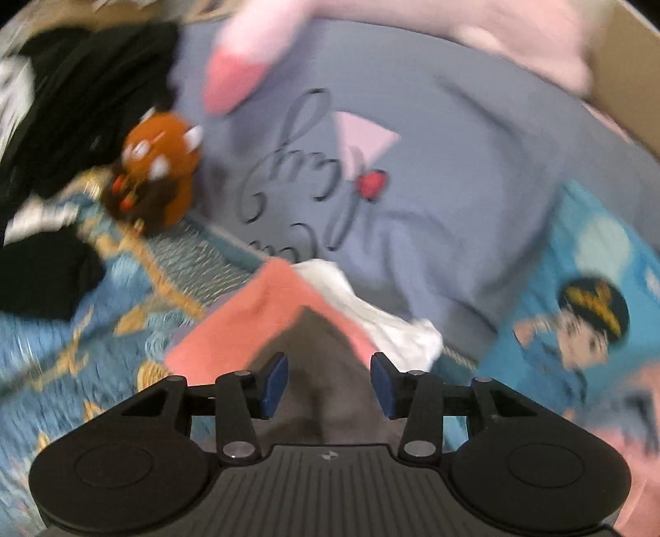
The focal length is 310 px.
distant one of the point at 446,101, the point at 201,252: The point at 201,252.
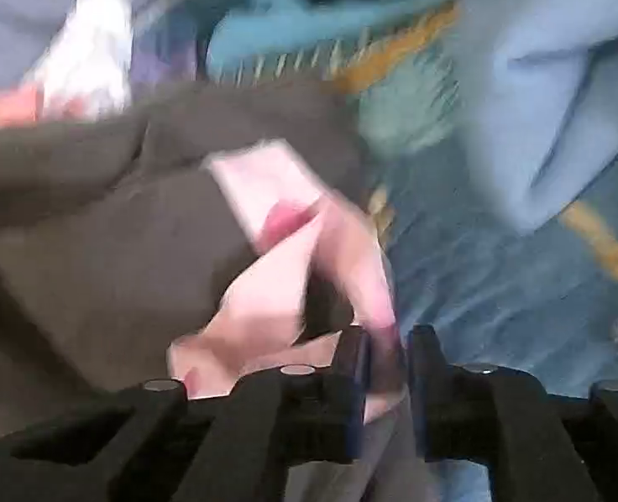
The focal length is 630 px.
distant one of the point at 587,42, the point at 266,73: The point at 266,73.
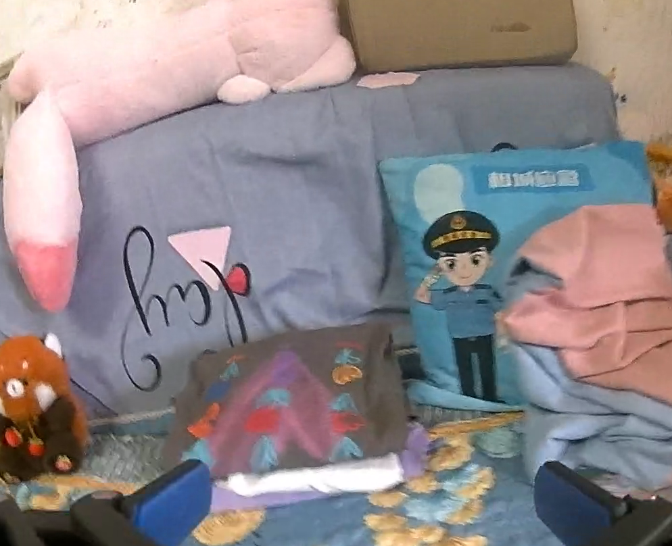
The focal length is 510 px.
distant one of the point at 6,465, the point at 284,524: The point at 6,465.
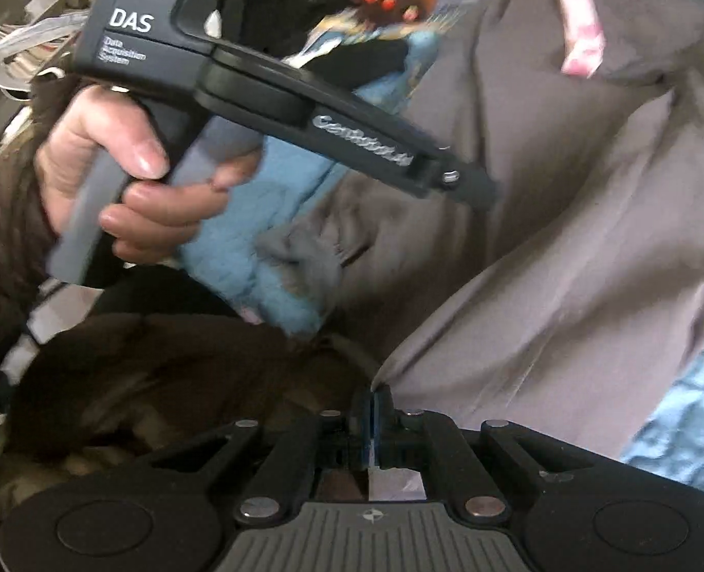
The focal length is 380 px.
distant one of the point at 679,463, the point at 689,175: The point at 689,175.
